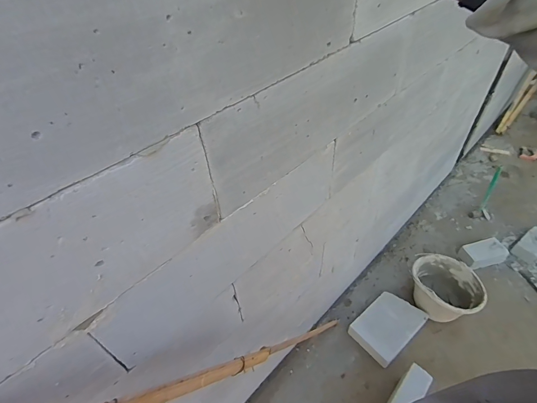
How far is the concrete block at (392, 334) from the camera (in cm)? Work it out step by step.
Opposite edges: (408, 301), (364, 350)
True size ≈ 28.5 cm
Size in the image = √((408 - 364)² + (350 - 301)²) = 66 px
Focal length ≈ 320 px
Distance = focal length × true size / size in the image = 320 × 28.5 / 66 = 138.2 cm
